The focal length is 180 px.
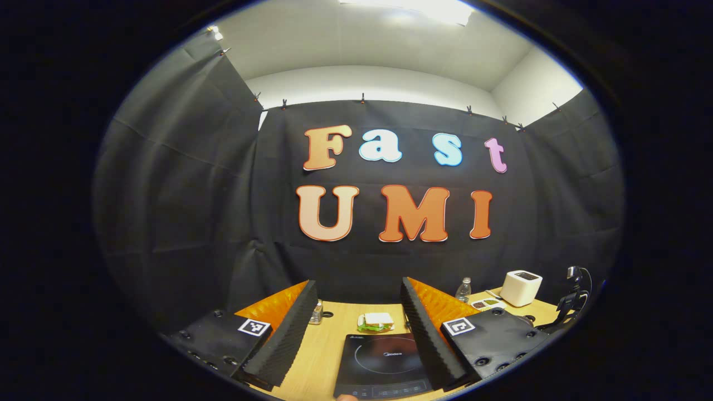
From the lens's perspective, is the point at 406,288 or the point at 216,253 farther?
the point at 216,253

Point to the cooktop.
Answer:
(387, 361)

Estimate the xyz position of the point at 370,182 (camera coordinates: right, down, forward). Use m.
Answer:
(0.067, -0.112, 0.856)

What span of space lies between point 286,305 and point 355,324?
2.214ft

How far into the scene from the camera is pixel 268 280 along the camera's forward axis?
0.82 meters

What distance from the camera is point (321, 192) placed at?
2.848ft

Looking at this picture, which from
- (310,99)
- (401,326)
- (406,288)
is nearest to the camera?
(406,288)

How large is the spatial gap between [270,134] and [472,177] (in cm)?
117.9

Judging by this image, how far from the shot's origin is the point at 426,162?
0.84 metres

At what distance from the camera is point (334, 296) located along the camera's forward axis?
2.667 ft

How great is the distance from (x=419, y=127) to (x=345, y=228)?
73.5 cm

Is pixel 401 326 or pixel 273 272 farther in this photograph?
pixel 273 272

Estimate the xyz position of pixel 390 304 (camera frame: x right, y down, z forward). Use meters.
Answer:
(0.177, 0.594, 0.768)

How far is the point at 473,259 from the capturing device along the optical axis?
2.417ft

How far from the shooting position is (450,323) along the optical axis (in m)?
0.06

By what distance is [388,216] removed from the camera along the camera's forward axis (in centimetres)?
82.1

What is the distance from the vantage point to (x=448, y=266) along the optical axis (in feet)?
2.47

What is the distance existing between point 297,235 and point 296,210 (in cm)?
14.6
